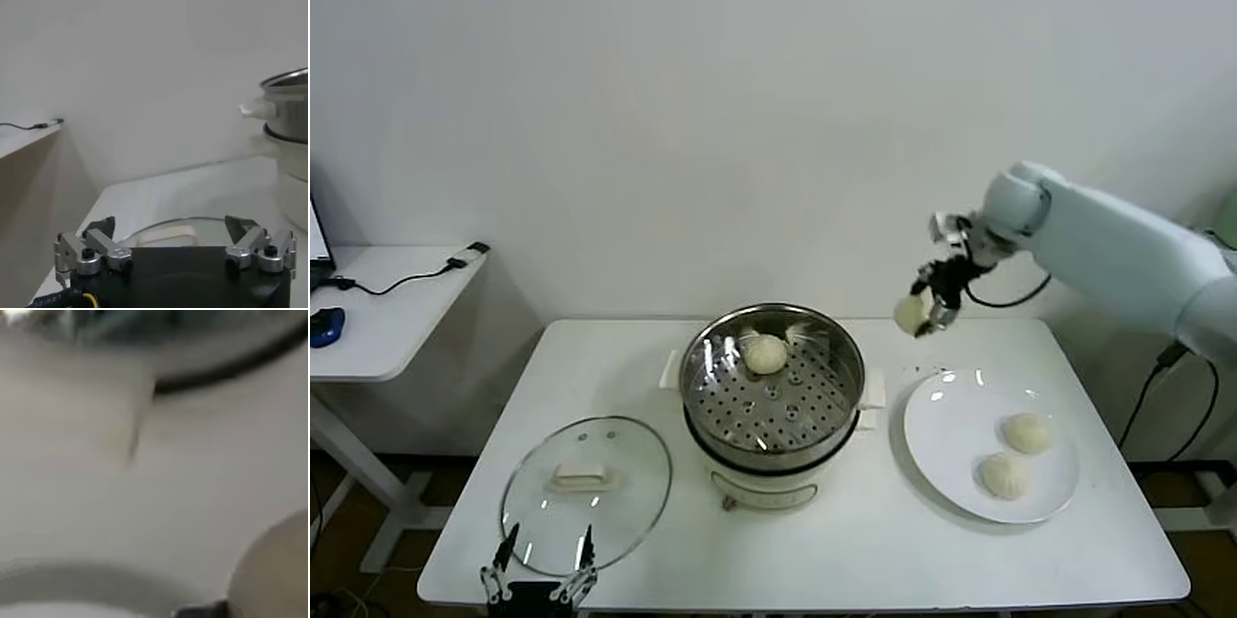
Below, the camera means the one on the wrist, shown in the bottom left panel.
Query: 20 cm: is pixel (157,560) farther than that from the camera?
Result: Yes
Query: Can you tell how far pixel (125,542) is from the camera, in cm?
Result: 45.5
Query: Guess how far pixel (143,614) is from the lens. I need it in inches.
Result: 17.6
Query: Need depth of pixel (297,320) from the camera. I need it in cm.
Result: 28.4
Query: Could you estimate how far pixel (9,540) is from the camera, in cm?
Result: 45.6
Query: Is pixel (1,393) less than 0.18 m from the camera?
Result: No
